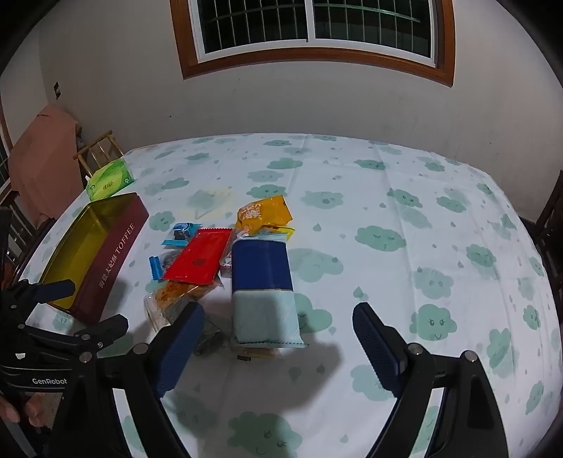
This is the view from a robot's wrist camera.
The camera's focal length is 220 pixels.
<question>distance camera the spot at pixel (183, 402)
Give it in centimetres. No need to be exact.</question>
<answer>About 15 centimetres from the camera.</answer>
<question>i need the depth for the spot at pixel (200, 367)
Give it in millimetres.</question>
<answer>178 millimetres or so.</answer>
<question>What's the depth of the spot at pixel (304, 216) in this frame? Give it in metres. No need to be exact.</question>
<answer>Approximately 0.30 metres.</answer>
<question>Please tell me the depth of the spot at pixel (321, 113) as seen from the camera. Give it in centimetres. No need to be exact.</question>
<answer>That's 100 centimetres.</answer>
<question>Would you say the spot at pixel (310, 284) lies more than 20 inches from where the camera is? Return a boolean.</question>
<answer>false</answer>
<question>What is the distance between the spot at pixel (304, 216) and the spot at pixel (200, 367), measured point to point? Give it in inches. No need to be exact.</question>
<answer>That's roughly 9 inches.</answer>
